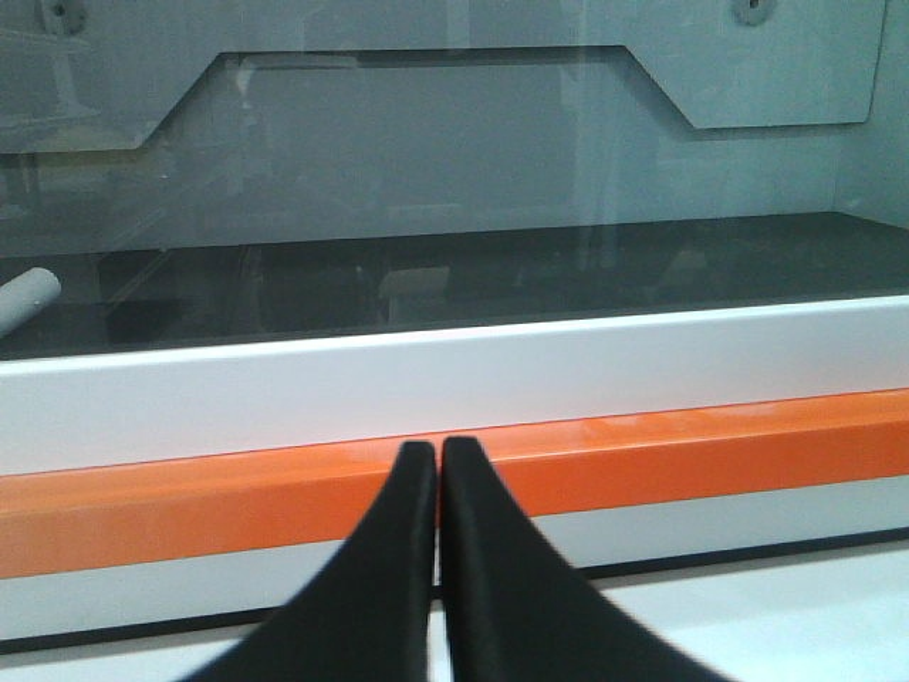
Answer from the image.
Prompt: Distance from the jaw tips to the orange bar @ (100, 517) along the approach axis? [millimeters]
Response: 73 millimeters.

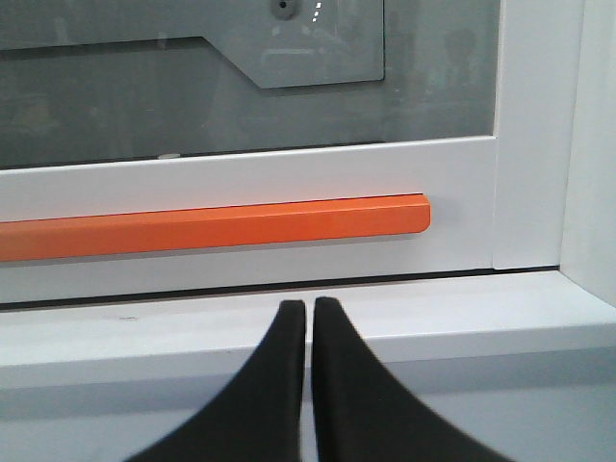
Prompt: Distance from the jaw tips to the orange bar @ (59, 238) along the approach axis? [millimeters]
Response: 202 millimeters.

